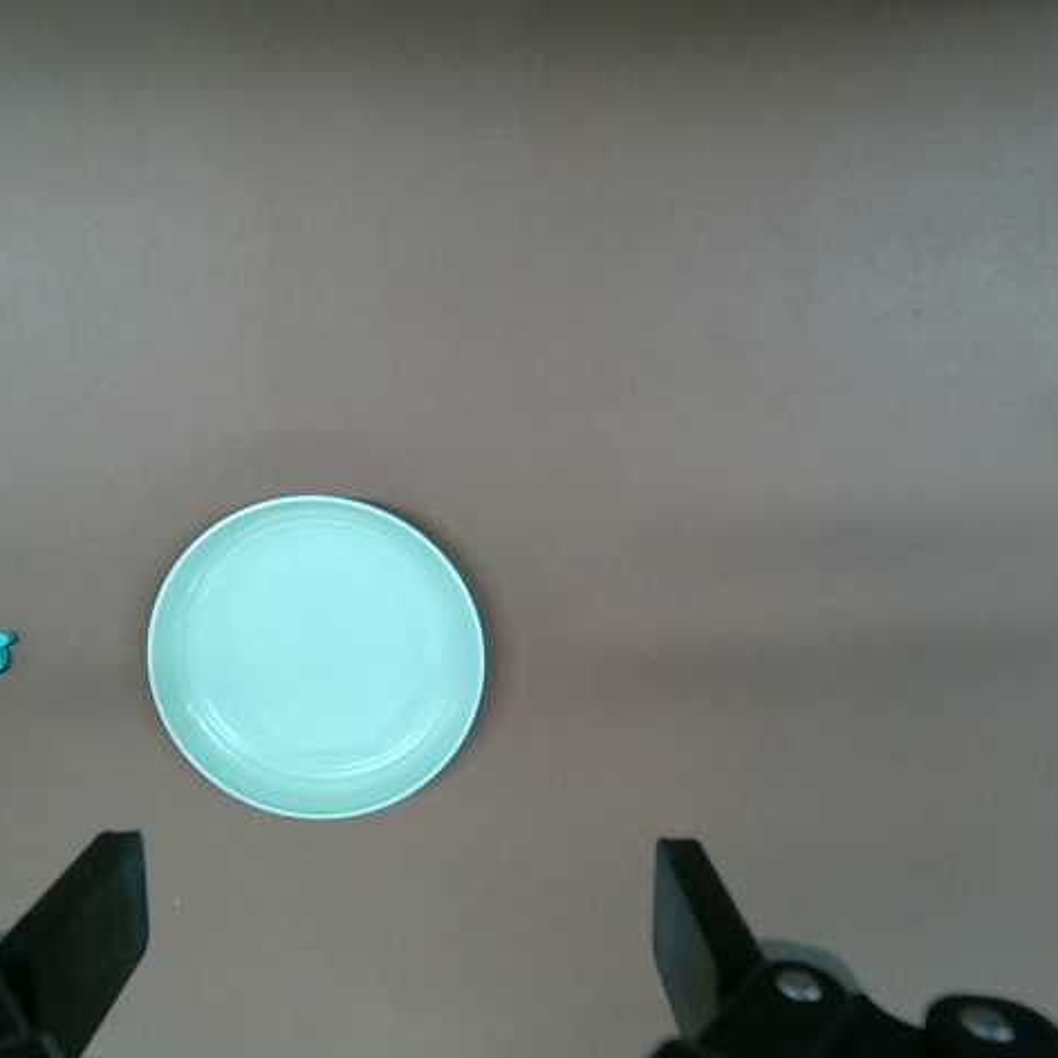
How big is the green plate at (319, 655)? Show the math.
True size ≈ 19.9 cm
Edge pixels: (146, 657), (485, 657)
Size in the image = 485 − 146 = 339 px
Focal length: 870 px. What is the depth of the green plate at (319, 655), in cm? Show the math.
Distance = focal length × true size ÷ size in the image = 870 × 19.9 ÷ 339 = 51.1 cm
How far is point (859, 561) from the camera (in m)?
0.524
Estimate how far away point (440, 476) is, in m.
0.516
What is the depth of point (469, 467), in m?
0.515
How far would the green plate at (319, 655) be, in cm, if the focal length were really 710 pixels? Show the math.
Distance = focal length × true size ÷ size in the image = 710 × 19.9 ÷ 339 = 41.7 cm
